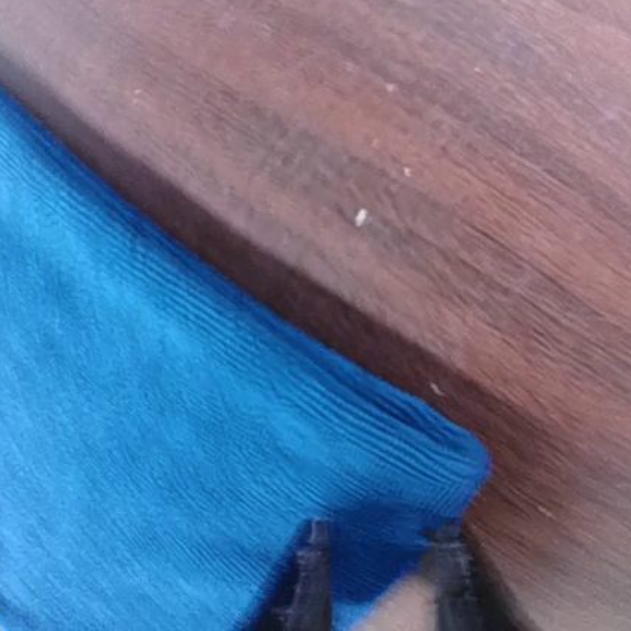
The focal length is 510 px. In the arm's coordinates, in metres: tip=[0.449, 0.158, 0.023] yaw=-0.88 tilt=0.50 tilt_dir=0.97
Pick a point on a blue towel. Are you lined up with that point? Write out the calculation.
Blue towel: pixel (120, 440)
Going straight down, the gripper lands at: (382, 540)
Error right in the picture ~ -0.059 m
Error up in the picture ~ 0.018 m
Picture right, in the arm's axes = (cos(yaw), sin(yaw)) = (cos(-0.88), sin(-0.88)) = (0.637, -0.771)
Picture up, in the arm's axes = (-sin(yaw), cos(yaw)) = (0.771, 0.637)
Move = error right * picture right + error up * picture up = -0.059 * (0.637, -0.771) + 0.018 * (0.771, 0.637) = (-0.024, 0.057) m
Target = tip + move = (0.449, 0.158) + (-0.024, 0.057) = (0.425, 0.215) m
Length of the move = sqrt((-0.024)**2 + 0.057**2) = 0.062 m
Lined up (within 0.02 m)? 0.062 >= 0.02, so no
